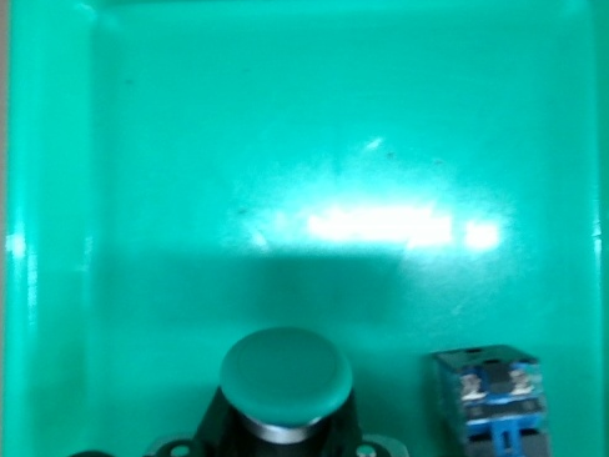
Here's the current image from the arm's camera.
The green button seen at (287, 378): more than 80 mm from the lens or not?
Yes.

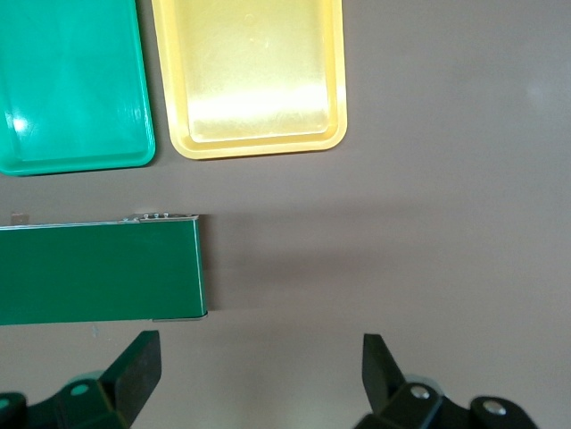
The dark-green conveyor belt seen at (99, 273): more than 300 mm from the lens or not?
Yes.

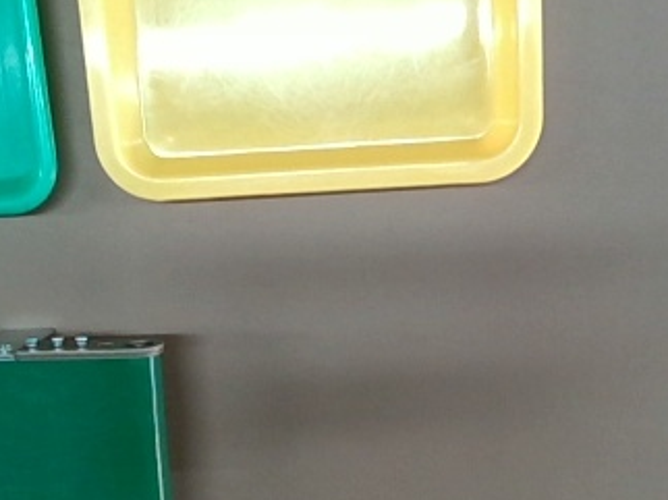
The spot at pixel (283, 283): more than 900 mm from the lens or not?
No.

